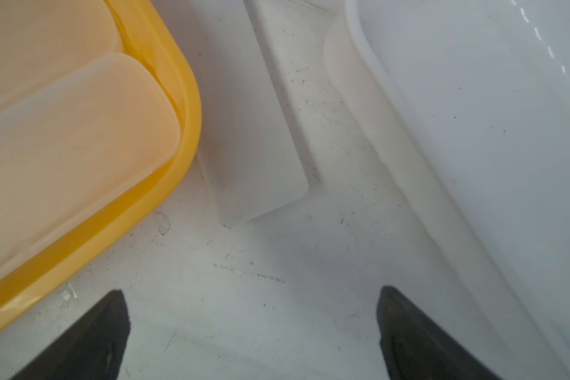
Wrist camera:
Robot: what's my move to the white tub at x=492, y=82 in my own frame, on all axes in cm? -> 23.0 right / 2.8 up / 19.4 forward
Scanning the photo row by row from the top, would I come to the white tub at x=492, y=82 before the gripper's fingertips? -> yes
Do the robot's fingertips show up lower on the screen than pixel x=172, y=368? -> no
